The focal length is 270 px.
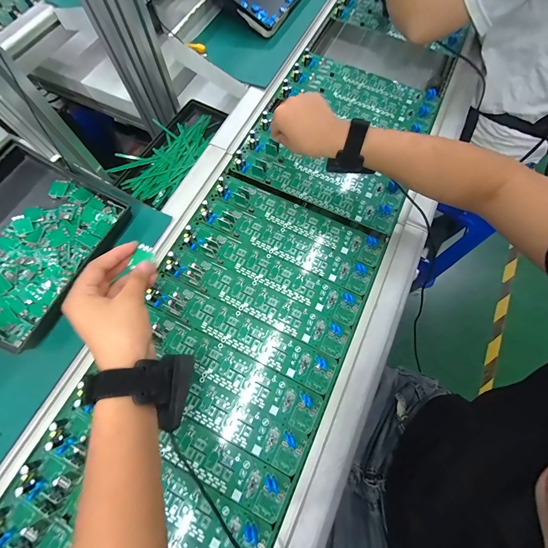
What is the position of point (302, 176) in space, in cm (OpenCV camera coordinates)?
(4.7, -16.2, 44.7)

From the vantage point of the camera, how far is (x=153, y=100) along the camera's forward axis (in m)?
0.60

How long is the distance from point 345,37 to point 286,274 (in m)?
0.75

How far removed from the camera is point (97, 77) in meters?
0.66

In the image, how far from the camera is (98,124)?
48.17 inches

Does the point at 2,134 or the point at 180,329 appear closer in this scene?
the point at 180,329

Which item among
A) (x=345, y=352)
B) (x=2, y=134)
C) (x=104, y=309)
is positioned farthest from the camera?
(x=2, y=134)

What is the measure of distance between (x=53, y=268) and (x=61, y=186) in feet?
0.41

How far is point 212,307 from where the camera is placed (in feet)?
1.23

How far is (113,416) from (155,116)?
682 millimetres

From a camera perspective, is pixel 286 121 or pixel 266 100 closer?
pixel 286 121

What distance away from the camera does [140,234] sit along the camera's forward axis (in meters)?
0.40

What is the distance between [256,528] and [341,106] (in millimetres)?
645

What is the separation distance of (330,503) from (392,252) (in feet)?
1.03

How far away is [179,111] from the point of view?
2.008 ft

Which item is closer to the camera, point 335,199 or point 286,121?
point 286,121

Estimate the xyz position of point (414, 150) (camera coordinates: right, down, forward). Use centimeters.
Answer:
(16.3, -14.3, 31.0)

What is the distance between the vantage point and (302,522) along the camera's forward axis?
287 mm

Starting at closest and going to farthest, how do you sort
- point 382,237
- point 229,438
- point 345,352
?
point 229,438, point 345,352, point 382,237

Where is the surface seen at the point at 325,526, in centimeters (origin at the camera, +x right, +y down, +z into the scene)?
(5.4, 26.7, 28.3)

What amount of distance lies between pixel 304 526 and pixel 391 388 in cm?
26.0

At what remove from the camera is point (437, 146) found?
1.002 feet

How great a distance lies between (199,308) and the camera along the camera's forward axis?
0.37 meters
